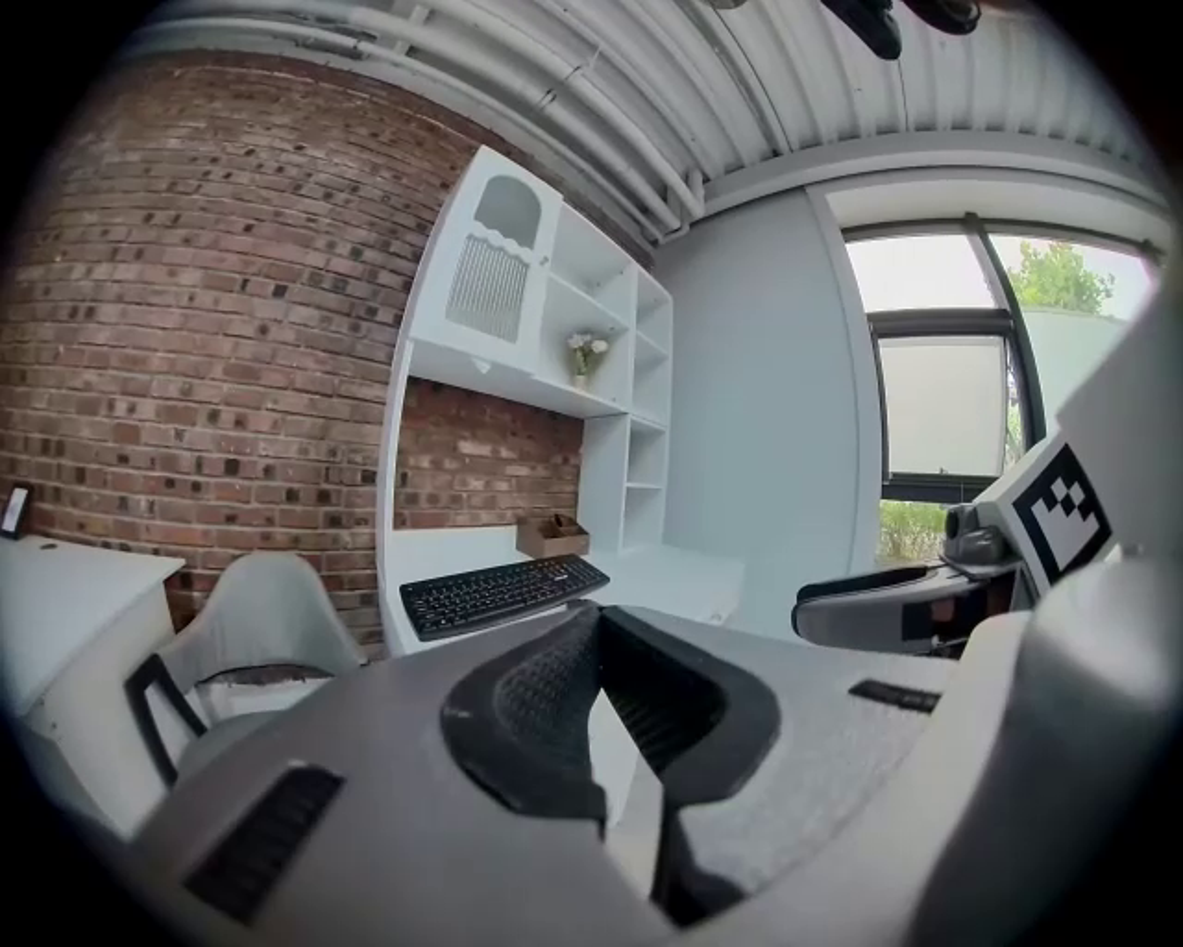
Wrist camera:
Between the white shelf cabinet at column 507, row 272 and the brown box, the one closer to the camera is the white shelf cabinet.
